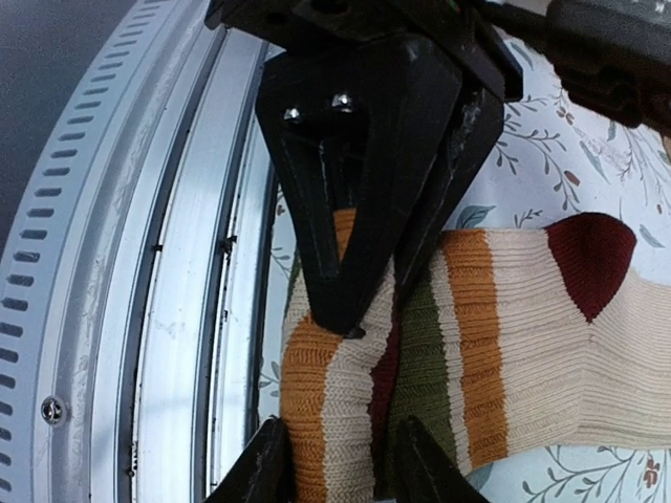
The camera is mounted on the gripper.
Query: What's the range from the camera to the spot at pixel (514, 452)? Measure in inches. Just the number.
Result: 4.1
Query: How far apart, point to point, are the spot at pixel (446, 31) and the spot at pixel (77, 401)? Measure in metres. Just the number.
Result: 0.164
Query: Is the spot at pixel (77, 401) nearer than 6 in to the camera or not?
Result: Yes
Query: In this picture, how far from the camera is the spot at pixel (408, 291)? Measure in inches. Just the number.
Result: 4.4
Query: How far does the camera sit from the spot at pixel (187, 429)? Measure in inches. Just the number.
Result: 4.1
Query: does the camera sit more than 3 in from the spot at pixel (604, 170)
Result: Yes
